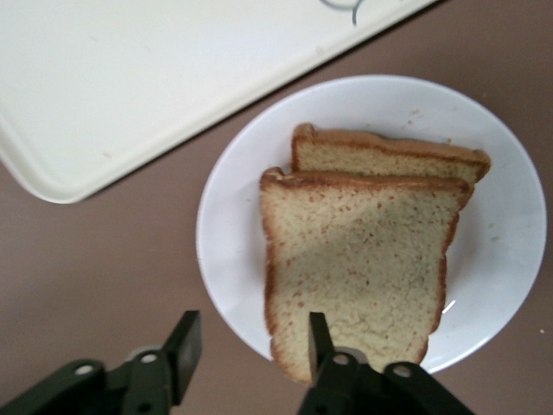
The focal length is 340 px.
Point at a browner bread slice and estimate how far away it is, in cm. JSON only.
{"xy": [388, 156], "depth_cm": 19.2}
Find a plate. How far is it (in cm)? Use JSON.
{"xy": [232, 217], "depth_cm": 23.0}
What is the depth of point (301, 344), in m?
0.206
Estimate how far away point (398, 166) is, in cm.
19.3
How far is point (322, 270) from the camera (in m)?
0.201
